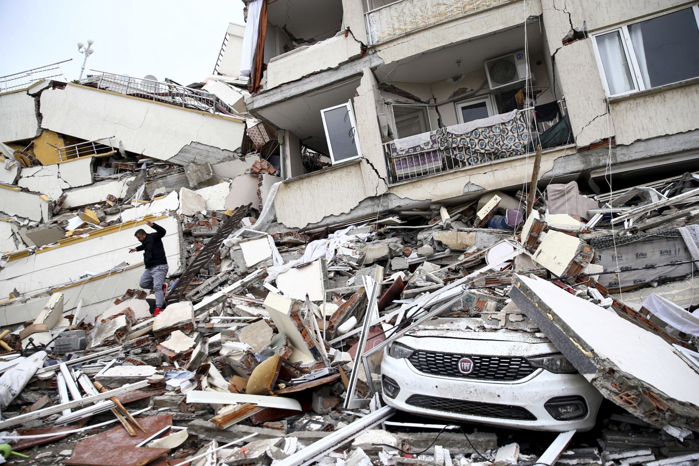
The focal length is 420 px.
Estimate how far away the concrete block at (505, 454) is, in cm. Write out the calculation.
Edges: (496, 454), (519, 454)
Actual span ≈ 17.9 cm
Span in the image = 519 - 496 = 23 px
Distance = focal length · actual span / span in the image = 420 · 17.9 / 23 = 326.9 cm
